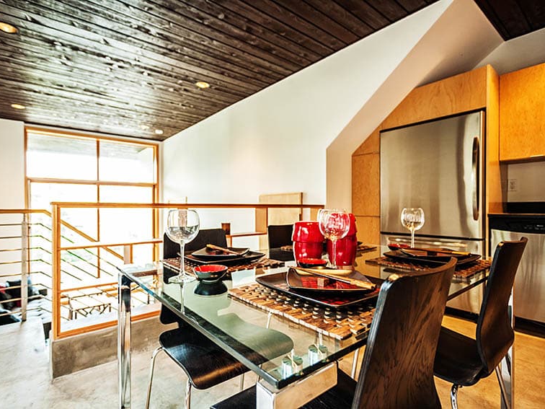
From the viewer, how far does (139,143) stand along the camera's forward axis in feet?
21.6

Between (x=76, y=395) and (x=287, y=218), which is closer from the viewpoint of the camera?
(x=76, y=395)

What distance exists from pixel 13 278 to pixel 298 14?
18.7 feet

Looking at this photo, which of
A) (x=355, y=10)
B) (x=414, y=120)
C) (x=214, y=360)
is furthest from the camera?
(x=414, y=120)

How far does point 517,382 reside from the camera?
178 centimetres

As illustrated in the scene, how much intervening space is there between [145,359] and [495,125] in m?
3.23

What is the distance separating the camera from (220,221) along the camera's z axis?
486 cm

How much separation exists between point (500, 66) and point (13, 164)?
22.3 ft

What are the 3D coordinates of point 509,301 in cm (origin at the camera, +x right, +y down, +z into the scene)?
(103, 42, 138)

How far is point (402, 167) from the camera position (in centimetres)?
296

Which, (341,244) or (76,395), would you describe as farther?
(76,395)

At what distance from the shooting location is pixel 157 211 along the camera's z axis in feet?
21.8

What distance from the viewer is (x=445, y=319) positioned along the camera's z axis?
9.05ft

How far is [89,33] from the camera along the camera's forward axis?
102 inches

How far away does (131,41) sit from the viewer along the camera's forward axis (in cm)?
272

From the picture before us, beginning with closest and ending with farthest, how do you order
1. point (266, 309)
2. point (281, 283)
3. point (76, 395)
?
point (266, 309), point (281, 283), point (76, 395)

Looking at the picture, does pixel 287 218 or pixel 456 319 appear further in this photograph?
pixel 287 218

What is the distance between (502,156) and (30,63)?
463cm

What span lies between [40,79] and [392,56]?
3845 mm

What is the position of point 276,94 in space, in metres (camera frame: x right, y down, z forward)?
(0.05, -1.35, 3.80)

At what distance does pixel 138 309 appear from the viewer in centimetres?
221

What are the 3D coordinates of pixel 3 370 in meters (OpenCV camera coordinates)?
(-1.66, 1.02, 1.85)

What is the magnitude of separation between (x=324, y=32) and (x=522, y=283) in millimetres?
2591
